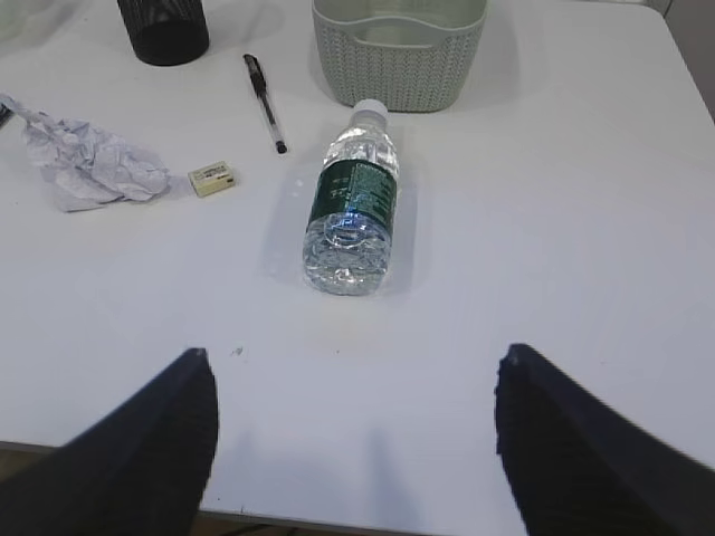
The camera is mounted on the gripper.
Prompt: side-to-side offset of the green basket near (399, 46) from fingertips
[A] right by 1.8 inches
[B] left by 1.8 inches
Response: A

Prompt: To get my fingers lined up with the small eraser near (210, 176), which way and how far do I move sideways?
[A] right by 4.4 inches
[B] left by 4.4 inches
Response: B

Prompt: How far does the arm still need to advance before the fingertips are even with the green basket near (399, 46)?
[A] 15.0 inches
[B] 9.1 inches
[C] 5.5 inches
[D] 3.3 inches
Response: A

Prompt: What's the along-axis gap between the gripper tips and the small eraser near (210, 176)?
[A] 24.4 inches
[B] 13.3 inches
[C] 7.3 inches
[D] 44.7 inches
Response: B

Prompt: According to the camera on the gripper, do we move up or down to point at the green basket near (399, 46)?
[A] up
[B] down
Response: A

